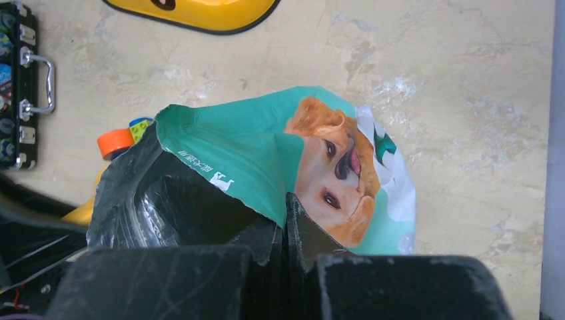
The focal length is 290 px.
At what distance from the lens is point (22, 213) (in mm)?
226

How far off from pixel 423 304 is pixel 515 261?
0.53 meters

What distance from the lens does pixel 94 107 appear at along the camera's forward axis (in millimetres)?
521

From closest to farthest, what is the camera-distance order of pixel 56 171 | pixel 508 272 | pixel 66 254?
pixel 66 254 → pixel 508 272 → pixel 56 171

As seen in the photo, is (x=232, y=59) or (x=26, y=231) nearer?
(x=26, y=231)

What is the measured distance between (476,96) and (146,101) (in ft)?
1.79

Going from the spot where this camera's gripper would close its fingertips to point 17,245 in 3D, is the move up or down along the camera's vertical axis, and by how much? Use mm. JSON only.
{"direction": "down", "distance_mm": 41}

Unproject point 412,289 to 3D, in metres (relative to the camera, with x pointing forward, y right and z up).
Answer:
(0.032, 0.014, -0.014)

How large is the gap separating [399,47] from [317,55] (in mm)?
132

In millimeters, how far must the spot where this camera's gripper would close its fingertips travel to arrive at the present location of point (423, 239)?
376

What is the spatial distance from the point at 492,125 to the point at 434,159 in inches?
4.05

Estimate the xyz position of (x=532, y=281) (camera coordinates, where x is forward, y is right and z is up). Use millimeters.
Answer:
(425, 363, -175)

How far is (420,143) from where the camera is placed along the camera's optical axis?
0.45 m

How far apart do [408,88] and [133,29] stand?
492mm

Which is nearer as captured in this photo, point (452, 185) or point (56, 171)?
point (452, 185)

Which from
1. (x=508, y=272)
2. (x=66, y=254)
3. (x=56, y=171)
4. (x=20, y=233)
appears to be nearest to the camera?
(x=20, y=233)

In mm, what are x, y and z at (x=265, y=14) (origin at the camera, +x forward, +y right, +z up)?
(491, -38, 256)

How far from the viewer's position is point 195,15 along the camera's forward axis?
0.48 meters

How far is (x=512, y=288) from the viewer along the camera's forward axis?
427mm

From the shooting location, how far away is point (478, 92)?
446 mm

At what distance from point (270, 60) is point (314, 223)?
43.1 cm

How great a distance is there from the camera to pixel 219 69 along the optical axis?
19.56 inches

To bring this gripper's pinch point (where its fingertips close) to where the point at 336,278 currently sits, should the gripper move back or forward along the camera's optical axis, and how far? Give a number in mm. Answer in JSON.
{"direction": "back", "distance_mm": 115}

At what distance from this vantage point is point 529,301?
0.42m

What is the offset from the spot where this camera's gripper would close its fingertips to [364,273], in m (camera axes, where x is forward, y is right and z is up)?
(-0.115, 0.011, 0.014)

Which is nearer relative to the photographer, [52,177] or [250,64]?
[250,64]

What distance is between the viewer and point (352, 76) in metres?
0.47
